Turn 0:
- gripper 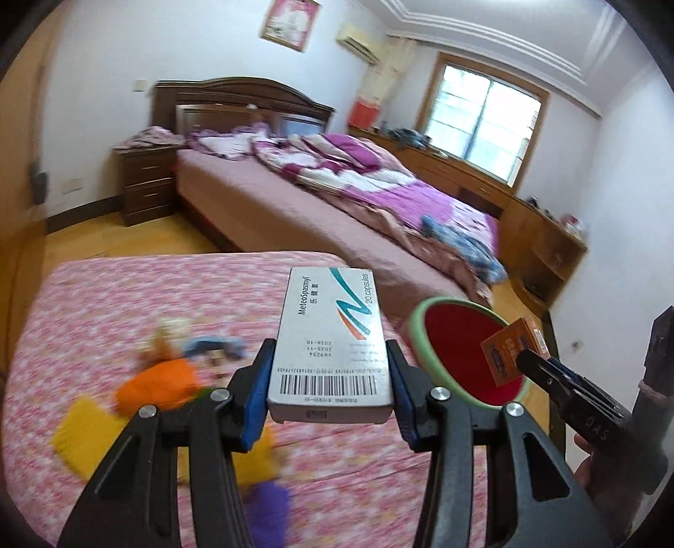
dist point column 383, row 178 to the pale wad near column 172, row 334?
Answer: Close to 1.717 metres.
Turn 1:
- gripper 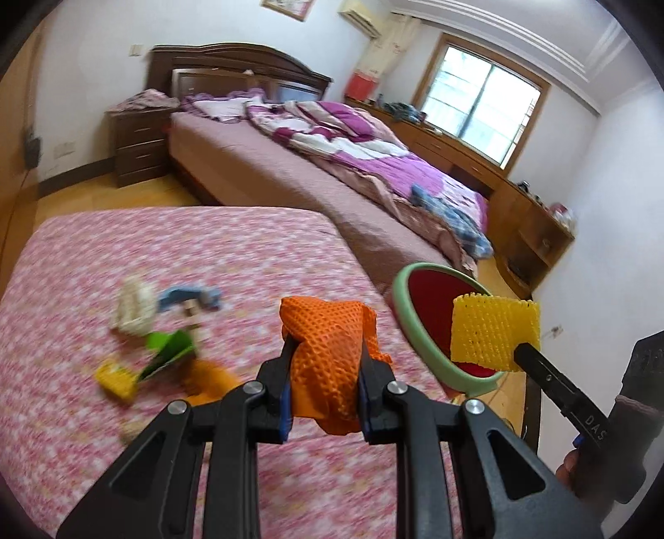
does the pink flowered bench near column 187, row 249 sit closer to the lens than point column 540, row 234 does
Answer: yes
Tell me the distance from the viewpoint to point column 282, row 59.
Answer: Approximately 1.780 metres.
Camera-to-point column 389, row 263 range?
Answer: The depth is 0.765 metres.
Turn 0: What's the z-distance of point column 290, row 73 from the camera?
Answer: It's about 1.953 metres away.
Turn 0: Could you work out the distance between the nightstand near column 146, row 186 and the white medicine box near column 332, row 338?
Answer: It comes to 1.815 metres.
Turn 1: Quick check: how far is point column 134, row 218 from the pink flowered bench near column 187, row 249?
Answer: Best guess: 0.125 metres.
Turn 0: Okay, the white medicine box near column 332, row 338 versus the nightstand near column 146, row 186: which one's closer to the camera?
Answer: The white medicine box is in front.
